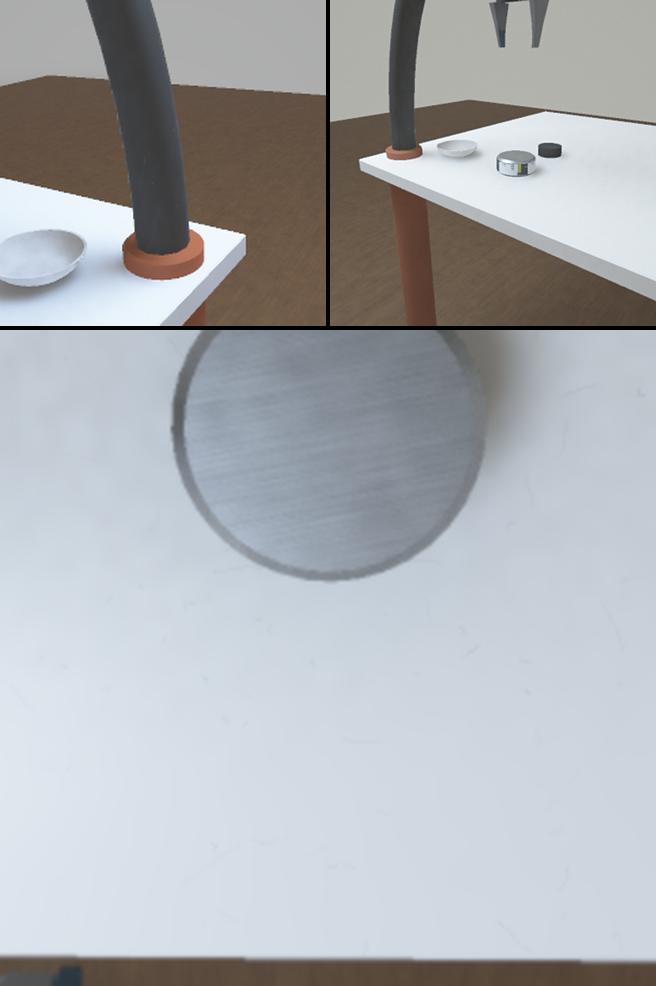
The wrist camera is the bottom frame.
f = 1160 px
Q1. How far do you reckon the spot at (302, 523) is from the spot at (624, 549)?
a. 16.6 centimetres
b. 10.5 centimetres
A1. b.

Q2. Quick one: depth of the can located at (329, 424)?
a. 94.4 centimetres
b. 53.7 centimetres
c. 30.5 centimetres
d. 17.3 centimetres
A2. c.

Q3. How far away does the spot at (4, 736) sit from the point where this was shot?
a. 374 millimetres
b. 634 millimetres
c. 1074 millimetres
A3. a.

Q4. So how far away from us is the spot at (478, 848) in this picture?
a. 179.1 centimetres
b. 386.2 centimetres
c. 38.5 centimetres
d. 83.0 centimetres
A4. c.

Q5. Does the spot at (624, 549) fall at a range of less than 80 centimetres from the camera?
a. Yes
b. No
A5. a.

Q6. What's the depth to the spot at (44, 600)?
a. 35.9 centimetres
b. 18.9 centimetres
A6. a.

